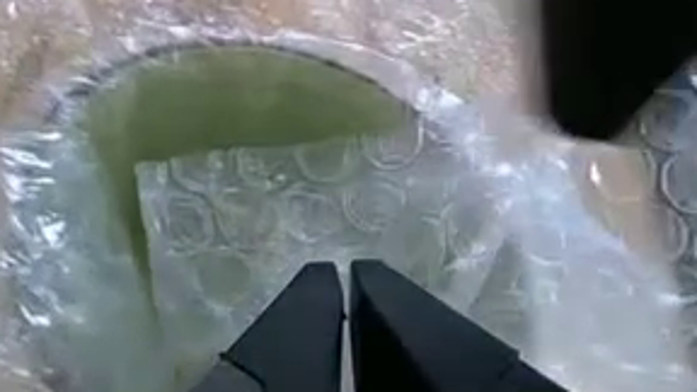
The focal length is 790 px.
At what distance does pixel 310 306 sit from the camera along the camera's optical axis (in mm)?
91

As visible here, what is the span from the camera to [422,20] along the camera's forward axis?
1.113 feet

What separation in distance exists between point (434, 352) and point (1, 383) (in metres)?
0.144

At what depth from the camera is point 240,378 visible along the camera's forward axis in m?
0.072

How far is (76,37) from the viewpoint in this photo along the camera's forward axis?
259 millimetres

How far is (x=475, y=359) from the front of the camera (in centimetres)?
7.9

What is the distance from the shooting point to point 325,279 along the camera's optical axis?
0.101 metres

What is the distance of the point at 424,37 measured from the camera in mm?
334

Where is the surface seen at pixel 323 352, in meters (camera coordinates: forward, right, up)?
(0.080, -0.003, -0.016)

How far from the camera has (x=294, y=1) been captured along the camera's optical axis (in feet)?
1.030

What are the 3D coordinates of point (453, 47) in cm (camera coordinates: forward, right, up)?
(33.9, 4.3, 6.3)

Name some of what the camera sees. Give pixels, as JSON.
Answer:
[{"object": "green mug", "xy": [235, 175]}]
